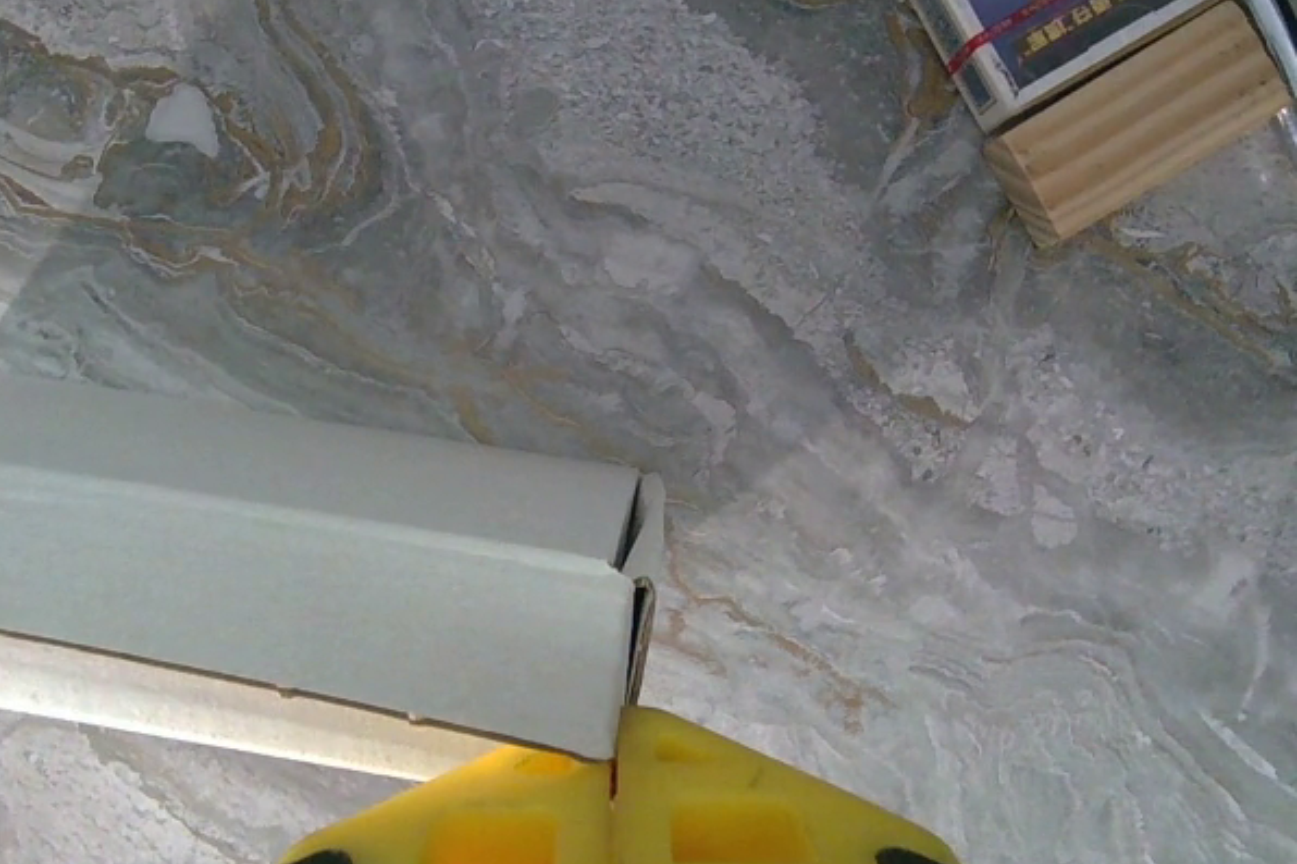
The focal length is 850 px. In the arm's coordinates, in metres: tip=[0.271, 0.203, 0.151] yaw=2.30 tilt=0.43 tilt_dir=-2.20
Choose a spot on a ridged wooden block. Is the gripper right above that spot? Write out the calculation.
Ridged wooden block: at (1197, 88)
Going straight down, the gripper lands at: (658, 554)
Gap right in the image: about 0.128 m
Gap up in the image: about 0.111 m
Image right, in the arm's axes = (cos(yaw), sin(yaw)) = (cos(2.30), sin(2.30)) = (-0.666, 0.746)
Image up, in the arm's axes = (-sin(yaw), cos(yaw)) = (-0.746, -0.666)
Move = gap right * image right + gap up * image up = 0.128 * (-0.666, 0.746) + 0.111 * (-0.746, -0.666) = (-0.168, 0.022) m
Target = tip + move = (0.271, 0.203) + (-0.168, 0.022) = (0.103, 0.225) m
Length of the move = sqrt((-0.168)^2 + 0.022^2) = 0.169 m
Lined up (within 0.02 m)? 0.169 >= 0.02, so no
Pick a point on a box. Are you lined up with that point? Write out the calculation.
Box: at (1028, 1)
Going straight down, the gripper lands at: (658, 554)
Gap right in the image: about 0.089 m
Gap up in the image: about 0.131 m
Image right, in the arm's axes = (cos(yaw), sin(yaw)) = (cos(2.30), sin(2.30)) = (-0.666, 0.746)
Image up, in the arm's axes = (-sin(yaw), cos(yaw)) = (-0.746, -0.666)
Move = gap right * image right + gap up * image up = 0.089 * (-0.666, 0.746) + 0.131 * (-0.746, -0.666) = (-0.157, -0.021) m
Target = tip + move = (0.271, 0.203) + (-0.157, -0.021) = (0.114, 0.182) m
Length of the move = sqrt((-0.157)^2 + (-0.021)^2) = 0.158 m
Lined up (within 0.02 m)? 0.158 >= 0.02, so no
